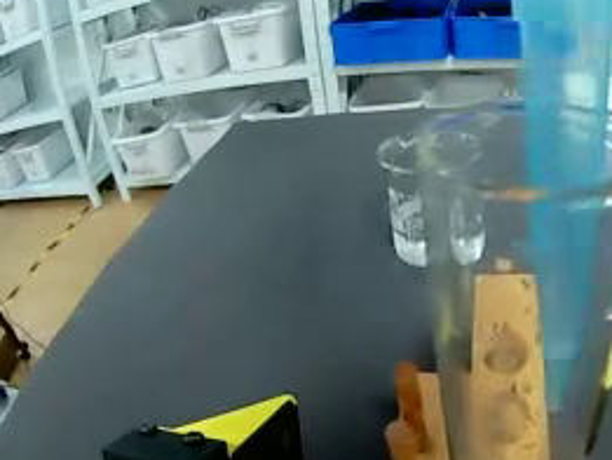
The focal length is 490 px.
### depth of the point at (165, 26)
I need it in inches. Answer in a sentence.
The point at (165, 26) has a depth from the camera of 88.7 in.

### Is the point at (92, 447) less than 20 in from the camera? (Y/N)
Y

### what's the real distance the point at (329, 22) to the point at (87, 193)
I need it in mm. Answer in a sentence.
The vector from the point at (329, 22) to the point at (87, 193) has a length of 1623 mm.

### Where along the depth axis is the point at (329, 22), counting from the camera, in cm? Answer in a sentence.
From the lens, the point at (329, 22) is about 170.3 cm away.

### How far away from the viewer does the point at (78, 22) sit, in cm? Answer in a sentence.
From the viewpoint of this photo, the point at (78, 22) is 200.1 cm away.

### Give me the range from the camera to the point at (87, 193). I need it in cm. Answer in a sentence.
The camera is separated from the point at (87, 193) by 254.1 cm.

